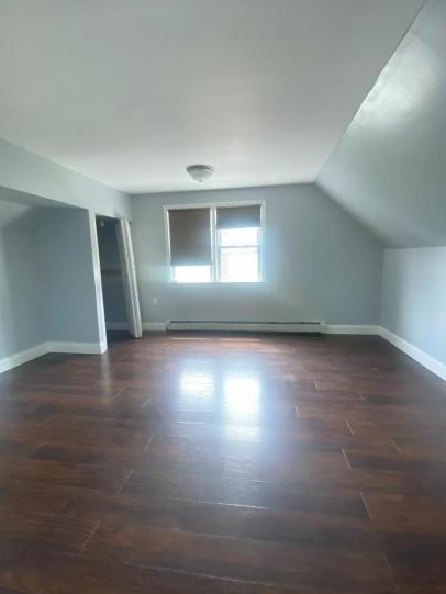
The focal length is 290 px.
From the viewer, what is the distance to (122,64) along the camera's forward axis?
1550 mm

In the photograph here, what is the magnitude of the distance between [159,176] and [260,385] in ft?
9.20

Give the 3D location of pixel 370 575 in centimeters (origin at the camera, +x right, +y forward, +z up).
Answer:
(58, 116, -110)

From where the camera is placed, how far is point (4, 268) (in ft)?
11.6

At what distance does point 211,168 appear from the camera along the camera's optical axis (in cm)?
332

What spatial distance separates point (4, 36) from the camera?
1.34 metres

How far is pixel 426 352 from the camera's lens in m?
3.27

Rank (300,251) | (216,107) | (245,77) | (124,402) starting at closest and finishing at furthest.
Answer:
(245,77) < (216,107) < (124,402) < (300,251)

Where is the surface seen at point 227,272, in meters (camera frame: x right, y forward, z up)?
(0.08, 4.90, 0.40)

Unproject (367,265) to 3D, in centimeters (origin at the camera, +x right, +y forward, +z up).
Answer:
(218, 446, 48)

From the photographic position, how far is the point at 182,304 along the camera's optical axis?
5040mm

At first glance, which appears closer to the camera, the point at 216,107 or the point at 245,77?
the point at 245,77

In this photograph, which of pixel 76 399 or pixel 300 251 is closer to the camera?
pixel 76 399

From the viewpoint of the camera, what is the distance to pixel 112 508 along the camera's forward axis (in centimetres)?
150

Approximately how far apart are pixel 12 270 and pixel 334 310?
4490mm

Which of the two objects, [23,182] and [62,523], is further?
[23,182]

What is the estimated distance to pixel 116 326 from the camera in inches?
208

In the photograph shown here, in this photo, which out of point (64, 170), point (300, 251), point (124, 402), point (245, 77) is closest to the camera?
point (245, 77)

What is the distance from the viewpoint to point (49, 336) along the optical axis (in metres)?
4.09

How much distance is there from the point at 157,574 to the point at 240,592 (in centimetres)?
34

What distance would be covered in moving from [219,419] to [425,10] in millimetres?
2544

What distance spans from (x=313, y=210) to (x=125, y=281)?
312 centimetres

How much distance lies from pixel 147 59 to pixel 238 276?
3525 millimetres
